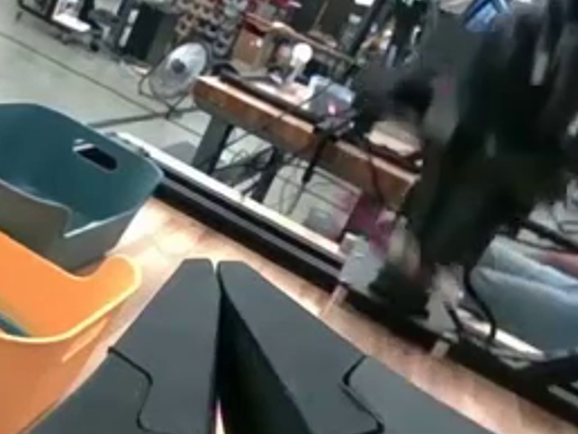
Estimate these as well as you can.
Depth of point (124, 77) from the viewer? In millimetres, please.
around 4822 millimetres
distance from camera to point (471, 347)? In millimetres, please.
around 769 millimetres
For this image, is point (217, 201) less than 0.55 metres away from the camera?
no
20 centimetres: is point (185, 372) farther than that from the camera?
no
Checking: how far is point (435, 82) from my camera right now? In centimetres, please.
around 43.6 centimetres
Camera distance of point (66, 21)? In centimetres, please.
around 479.5 centimetres
